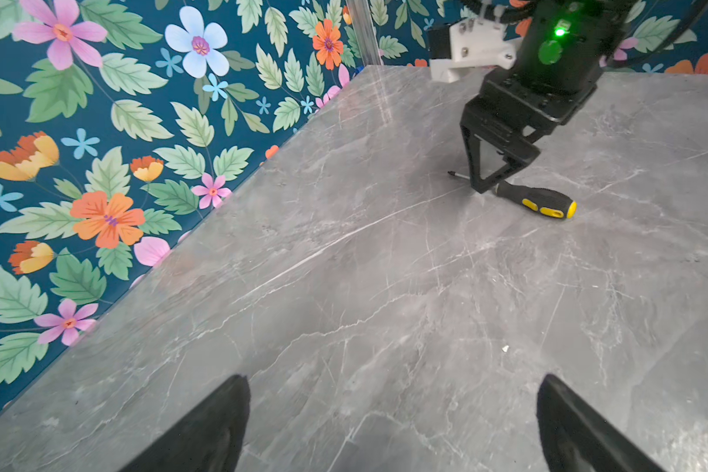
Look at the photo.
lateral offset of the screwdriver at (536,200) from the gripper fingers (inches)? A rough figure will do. Just about 6 in right.
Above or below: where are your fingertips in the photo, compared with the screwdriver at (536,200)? The fingertips appear below the screwdriver at (536,200) in the photo.
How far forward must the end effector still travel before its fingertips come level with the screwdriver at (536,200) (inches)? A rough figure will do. About 9 in, forward only.
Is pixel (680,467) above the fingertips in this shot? No.
